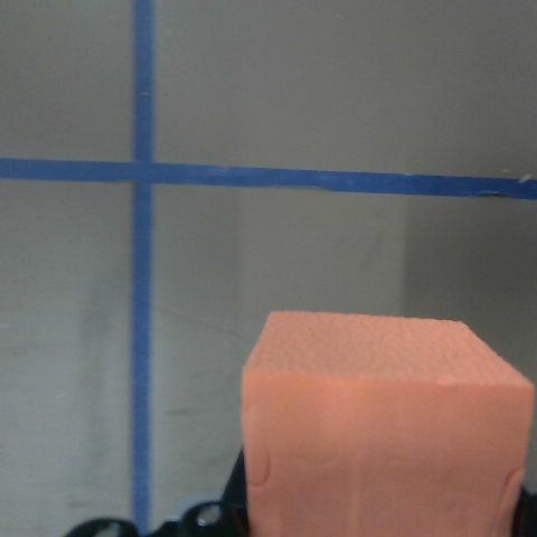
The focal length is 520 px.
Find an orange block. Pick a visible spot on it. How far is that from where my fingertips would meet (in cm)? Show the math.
Where the fingertips would meet: at (363, 457), depth ≈ 16.0 cm
Orange block: at (387, 424), depth ≈ 10.6 cm
Forward = object depth - fingertip depth = 10.6 - 16.0 = -5.4 cm
Right of the fingertips ≈ 0.1 cm
Down from the fingertips ≈ -2.6 cm
Total distance = sqrt(forward^2 + right^2 + down^2) = sqrt((-5.4)^2 + 0.1^2 + (-2.6)^2) = 6.0 cm
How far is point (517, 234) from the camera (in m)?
0.255
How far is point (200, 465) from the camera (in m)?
0.262
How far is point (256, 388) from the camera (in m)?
0.106
